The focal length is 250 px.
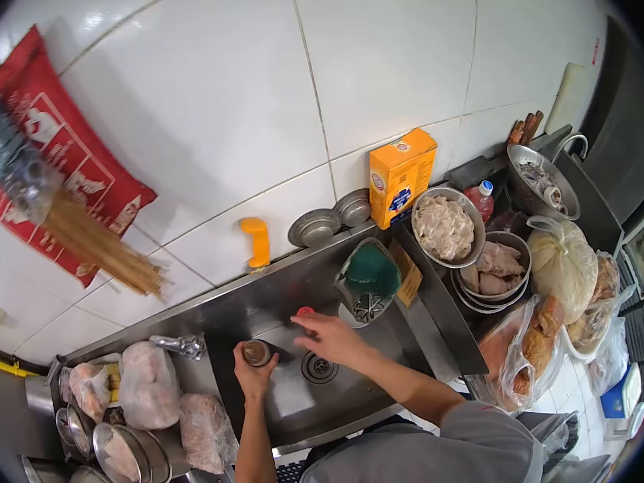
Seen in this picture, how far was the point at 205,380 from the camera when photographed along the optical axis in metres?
0.52

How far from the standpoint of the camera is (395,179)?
381 millimetres

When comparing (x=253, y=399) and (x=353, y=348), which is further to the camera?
(x=253, y=399)

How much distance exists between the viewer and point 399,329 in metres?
0.74

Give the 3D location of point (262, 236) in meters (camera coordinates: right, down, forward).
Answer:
(-0.097, -0.009, 0.399)

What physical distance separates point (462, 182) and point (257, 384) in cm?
63.8

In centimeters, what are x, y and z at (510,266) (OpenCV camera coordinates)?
(37.5, 4.7, 38.7)

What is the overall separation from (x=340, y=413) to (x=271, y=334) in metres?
0.34

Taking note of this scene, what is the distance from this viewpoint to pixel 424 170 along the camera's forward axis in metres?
0.41

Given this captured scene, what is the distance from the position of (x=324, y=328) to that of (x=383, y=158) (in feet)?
0.95

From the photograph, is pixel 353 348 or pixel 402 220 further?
pixel 402 220

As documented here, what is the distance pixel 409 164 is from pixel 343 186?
4.82 inches

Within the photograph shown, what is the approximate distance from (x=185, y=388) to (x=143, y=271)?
511mm

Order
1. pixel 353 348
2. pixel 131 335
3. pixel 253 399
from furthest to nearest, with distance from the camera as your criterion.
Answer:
pixel 131 335 > pixel 253 399 > pixel 353 348

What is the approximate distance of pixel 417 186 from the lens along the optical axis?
17.25 inches

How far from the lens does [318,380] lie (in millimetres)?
682

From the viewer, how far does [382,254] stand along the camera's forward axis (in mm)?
511

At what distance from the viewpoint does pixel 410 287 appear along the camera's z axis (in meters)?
0.55

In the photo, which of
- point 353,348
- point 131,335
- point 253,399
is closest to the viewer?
point 353,348

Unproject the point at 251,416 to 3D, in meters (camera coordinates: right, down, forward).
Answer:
(-0.139, 0.361, 0.403)

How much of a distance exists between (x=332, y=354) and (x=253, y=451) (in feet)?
0.87

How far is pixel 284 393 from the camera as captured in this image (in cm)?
66.5
